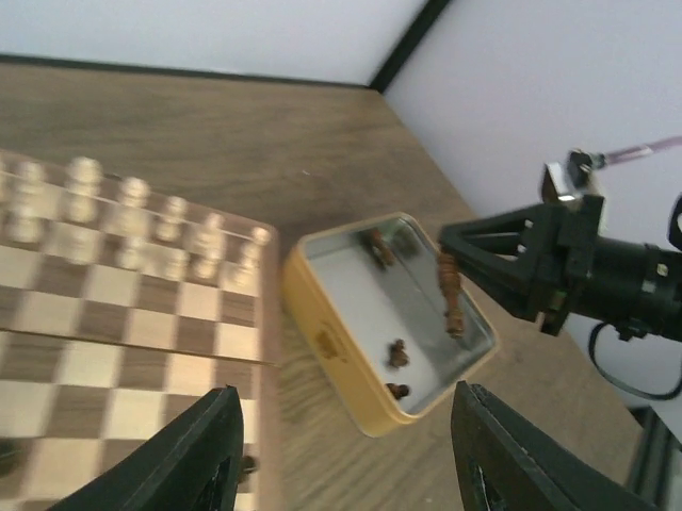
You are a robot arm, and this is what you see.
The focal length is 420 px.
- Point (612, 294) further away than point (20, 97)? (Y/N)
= N
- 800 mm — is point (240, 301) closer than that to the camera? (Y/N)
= Y
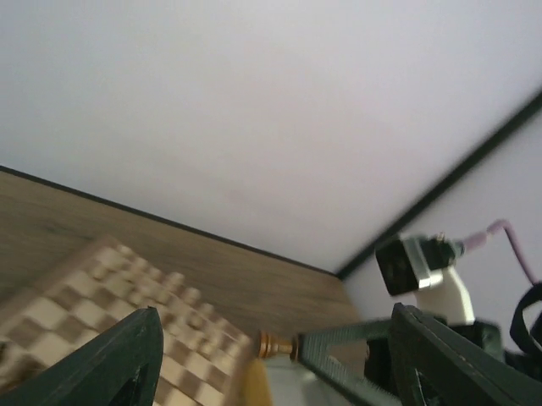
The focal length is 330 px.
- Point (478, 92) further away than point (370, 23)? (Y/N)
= Y
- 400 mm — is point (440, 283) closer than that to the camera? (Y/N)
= Y
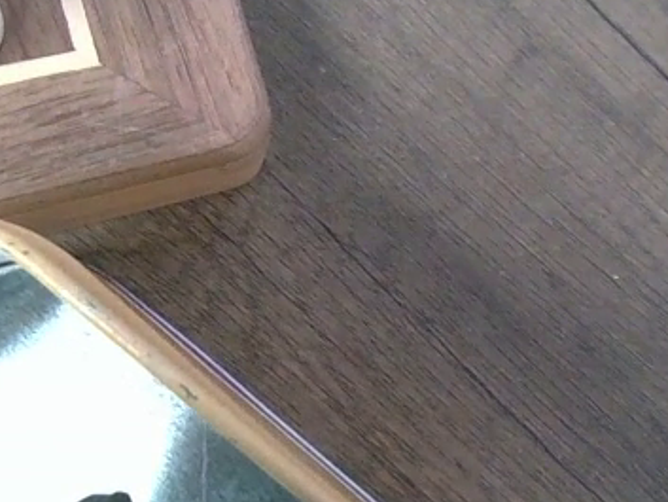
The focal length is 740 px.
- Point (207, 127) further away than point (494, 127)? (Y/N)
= N
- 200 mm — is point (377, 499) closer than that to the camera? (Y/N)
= Y
